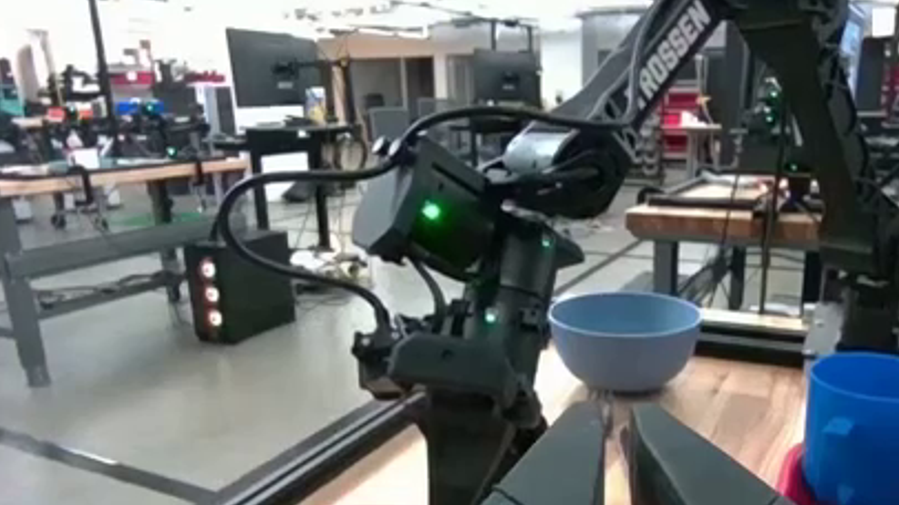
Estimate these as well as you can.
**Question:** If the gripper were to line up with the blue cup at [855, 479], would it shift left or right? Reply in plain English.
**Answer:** With respect to the fingers, the blue cup at [855, 479] is located on the right.

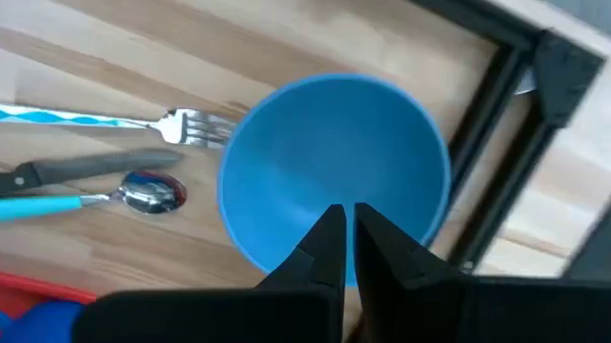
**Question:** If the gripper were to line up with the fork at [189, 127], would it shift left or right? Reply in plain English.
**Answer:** With respect to the fingers, the fork at [189, 127] is located on the left.

